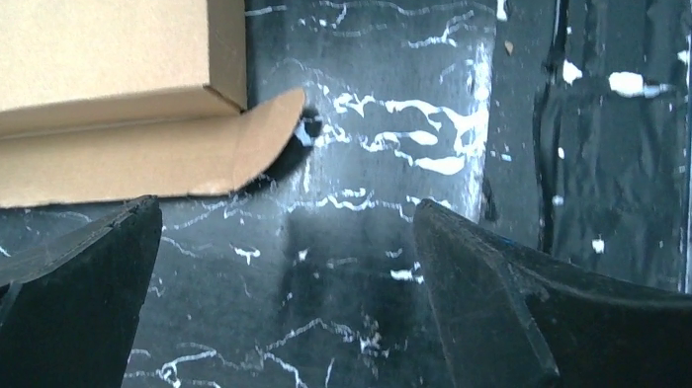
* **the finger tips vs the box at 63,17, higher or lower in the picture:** lower
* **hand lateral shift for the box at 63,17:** 13 cm to the left
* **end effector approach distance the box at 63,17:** 13 cm
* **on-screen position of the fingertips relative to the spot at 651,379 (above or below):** above
